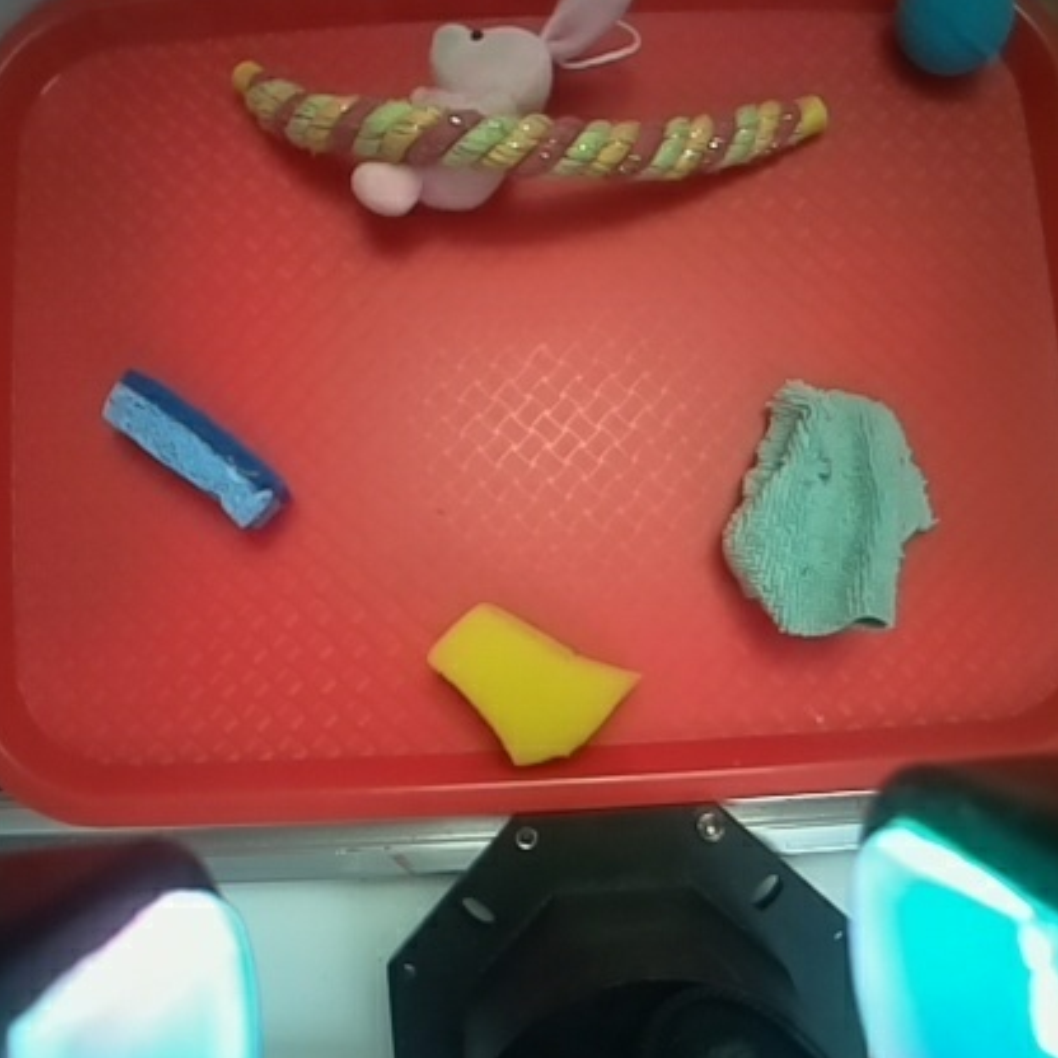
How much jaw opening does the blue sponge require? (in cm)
2.1 cm
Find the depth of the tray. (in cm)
27.3 cm
